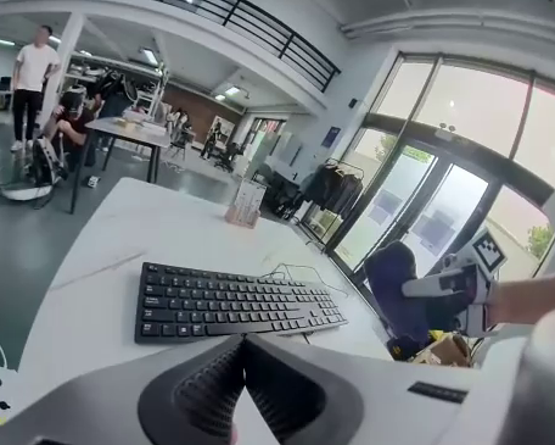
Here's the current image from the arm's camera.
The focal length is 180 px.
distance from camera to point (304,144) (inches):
167.4
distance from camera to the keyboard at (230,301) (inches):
10.4
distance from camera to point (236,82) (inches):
170.3
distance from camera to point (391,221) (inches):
105.8
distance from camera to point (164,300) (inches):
7.7
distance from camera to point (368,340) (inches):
16.2
